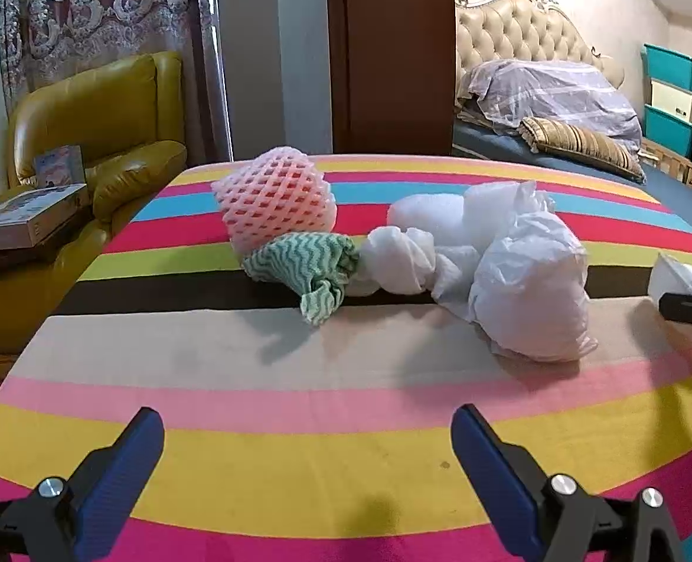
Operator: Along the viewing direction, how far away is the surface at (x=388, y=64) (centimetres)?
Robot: 70.9
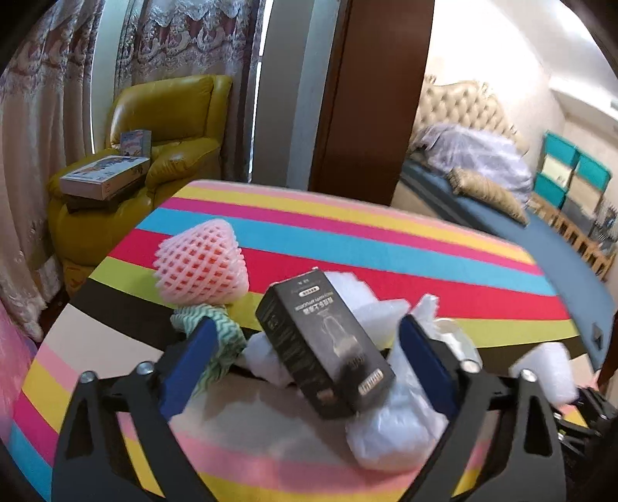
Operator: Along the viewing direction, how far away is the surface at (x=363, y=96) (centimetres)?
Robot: 57.2
